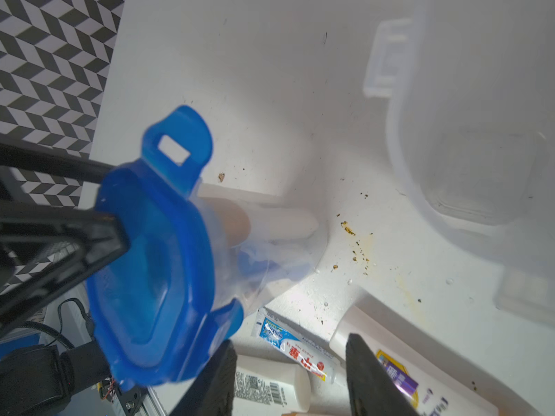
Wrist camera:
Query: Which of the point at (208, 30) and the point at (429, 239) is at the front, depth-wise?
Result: the point at (429, 239)
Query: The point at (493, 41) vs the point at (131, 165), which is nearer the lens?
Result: the point at (131, 165)
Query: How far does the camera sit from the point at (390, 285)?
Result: 174 mm
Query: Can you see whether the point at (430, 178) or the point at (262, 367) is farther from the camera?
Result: the point at (262, 367)
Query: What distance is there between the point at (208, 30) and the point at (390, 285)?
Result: 321 mm
